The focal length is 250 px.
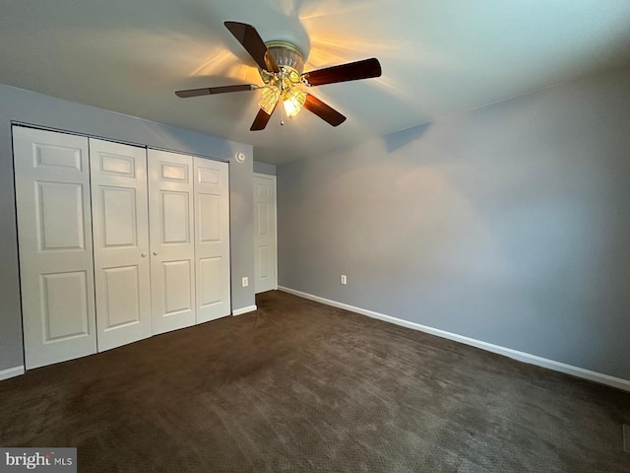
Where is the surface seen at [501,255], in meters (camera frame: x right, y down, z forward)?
(1.72, 0.18, 2.29)

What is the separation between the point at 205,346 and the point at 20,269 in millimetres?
1606

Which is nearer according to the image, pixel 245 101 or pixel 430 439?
pixel 430 439

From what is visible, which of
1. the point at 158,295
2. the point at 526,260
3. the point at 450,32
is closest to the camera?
the point at 450,32

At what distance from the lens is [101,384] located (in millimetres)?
1897

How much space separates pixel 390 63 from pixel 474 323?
244cm

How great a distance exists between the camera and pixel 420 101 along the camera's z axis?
87.3 inches

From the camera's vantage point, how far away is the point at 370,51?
156 cm

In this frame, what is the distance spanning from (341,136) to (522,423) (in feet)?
9.76

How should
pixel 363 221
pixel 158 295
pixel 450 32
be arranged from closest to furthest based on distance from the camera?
pixel 450 32
pixel 158 295
pixel 363 221

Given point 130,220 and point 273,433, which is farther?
point 130,220

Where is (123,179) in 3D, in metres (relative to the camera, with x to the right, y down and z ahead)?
(-1.91, -0.56, 2.49)

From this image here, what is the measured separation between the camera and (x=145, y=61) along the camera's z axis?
1.64 m

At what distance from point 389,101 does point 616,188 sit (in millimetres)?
1787

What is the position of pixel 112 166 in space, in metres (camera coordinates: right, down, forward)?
(-1.96, -0.68, 2.42)

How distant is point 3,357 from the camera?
6.43 feet

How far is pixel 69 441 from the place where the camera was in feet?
4.55

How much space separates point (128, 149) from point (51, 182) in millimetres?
677

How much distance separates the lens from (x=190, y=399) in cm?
174

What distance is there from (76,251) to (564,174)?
4198mm

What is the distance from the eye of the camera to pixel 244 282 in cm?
344

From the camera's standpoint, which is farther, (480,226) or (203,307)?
(203,307)

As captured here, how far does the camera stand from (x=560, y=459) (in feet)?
4.26
